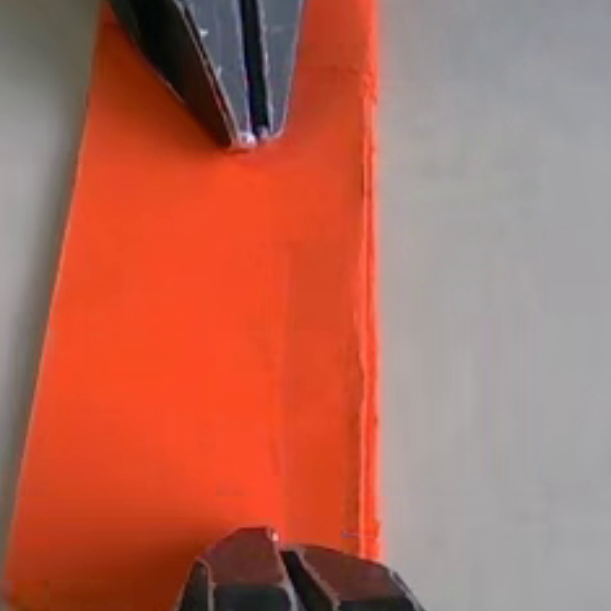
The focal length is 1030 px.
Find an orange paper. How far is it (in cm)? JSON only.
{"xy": [206, 383], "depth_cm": 11.7}
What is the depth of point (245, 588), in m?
0.079
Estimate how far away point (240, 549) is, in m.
0.087
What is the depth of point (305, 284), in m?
0.124
